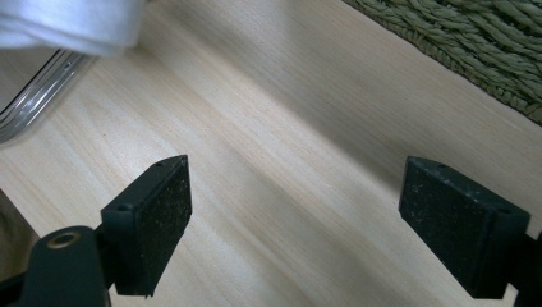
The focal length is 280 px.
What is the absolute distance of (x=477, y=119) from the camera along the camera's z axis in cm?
12.1

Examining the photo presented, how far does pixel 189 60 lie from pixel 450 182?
129 mm

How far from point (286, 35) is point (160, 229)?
0.11m

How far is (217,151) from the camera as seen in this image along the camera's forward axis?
5.30 inches

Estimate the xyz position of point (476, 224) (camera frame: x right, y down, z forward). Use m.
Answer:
(0.047, 0.016, 0.062)

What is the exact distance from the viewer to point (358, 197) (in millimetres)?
122

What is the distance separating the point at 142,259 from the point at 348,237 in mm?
85

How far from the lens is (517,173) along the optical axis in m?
0.12

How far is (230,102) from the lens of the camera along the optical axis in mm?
138

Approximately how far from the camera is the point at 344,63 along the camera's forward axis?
0.13 metres

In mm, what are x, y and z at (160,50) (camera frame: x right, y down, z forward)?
(-59, -55, 149)

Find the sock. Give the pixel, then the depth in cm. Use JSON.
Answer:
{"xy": [69, 22], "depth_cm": 7.9}

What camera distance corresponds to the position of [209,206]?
13.1cm

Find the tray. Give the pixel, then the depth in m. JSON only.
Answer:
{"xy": [38, 96], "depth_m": 0.151}

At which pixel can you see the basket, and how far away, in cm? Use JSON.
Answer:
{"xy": [473, 39], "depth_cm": 10.4}

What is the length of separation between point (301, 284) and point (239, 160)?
61mm

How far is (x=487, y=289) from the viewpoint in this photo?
6.3cm

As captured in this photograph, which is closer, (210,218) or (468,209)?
(468,209)

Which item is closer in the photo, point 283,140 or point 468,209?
point 468,209

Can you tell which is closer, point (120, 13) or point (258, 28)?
point (120, 13)
